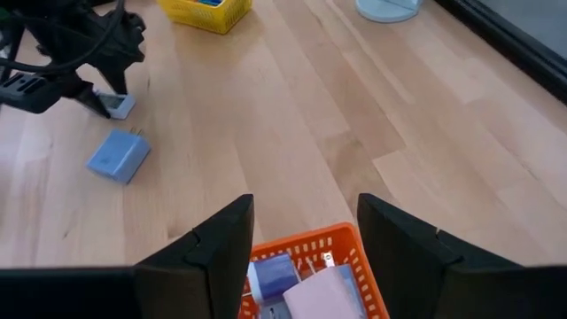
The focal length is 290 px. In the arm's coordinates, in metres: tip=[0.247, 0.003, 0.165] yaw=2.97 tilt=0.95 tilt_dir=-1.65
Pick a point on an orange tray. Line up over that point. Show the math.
Orange tray: pixel (335, 239)
Going straight down, the gripper lands at: (317, 269)
Error right in the picture ≈ 0.016 m
Error up in the picture ≈ 0.029 m
Picture right, in the arm's axes = (cos(yaw), sin(yaw)) = (cos(2.97), sin(2.97)) = (-0.985, 0.171)
Picture up, in the arm's axes = (-sin(yaw), cos(yaw)) = (-0.171, -0.985)
Move = error right × picture right + error up × picture up = 0.016 × (-0.985, 0.171) + 0.029 × (-0.171, -0.985) = (-0.021, -0.026) m
Goal = tip + move = (0.247, 0.003) + (-0.021, -0.026) = (0.226, -0.023) m
Distance to move = √((-0.021)² + (-0.026)²) = 0.033 m
Lined up before the move (within 0.02 m)? 0.033 ≥ 0.02, so no
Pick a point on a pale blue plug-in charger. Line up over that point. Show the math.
Pale blue plug-in charger: pixel (115, 162)
Going straight down, the gripper lands at: (317, 269)
Error right in the picture ≈ -0.221 m
Error up in the picture ≈ 0.130 m
Picture right, in the arm's axes = (cos(yaw), sin(yaw)) = (cos(2.97), sin(2.97)) = (-0.985, 0.171)
Picture up, in the arm's axes = (-sin(yaw), cos(yaw)) = (-0.171, -0.985)
Move = error right × picture right + error up × picture up = -0.221 × (-0.985, 0.171) + 0.130 × (-0.171, -0.985) = (0.195, -0.166) m
Goal = tip + move = (0.247, 0.003) + (0.195, -0.166) = (0.442, -0.163) m
Distance to move = √(0.195² + (-0.166)²) = 0.256 m
Lined up before the move (within 0.02 m)? 0.256 ≥ 0.02, so no
